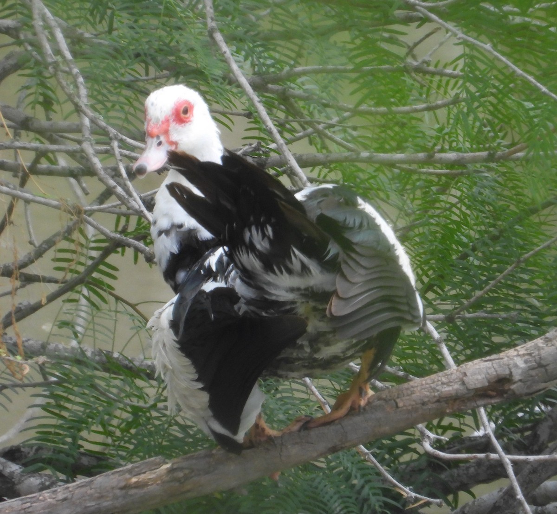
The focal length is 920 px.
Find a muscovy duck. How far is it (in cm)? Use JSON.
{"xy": [262, 275], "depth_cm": 104.2}
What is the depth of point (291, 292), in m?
1.064
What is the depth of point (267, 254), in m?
1.018
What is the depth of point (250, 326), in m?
1.052
